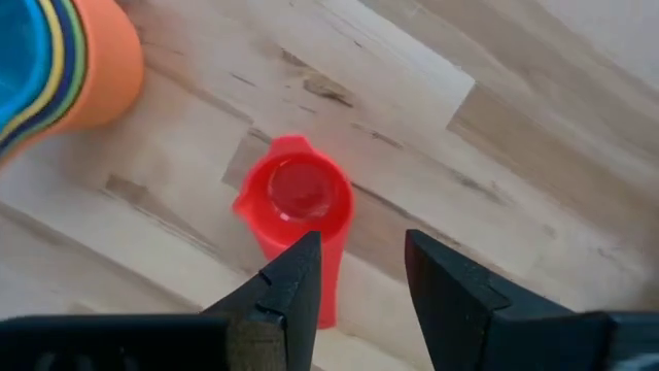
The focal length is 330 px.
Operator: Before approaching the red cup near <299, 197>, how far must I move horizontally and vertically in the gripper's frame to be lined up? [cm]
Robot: left by 3.3 centimeters / down by 2.3 centimeters
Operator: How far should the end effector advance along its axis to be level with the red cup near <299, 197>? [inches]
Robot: 3.8 inches
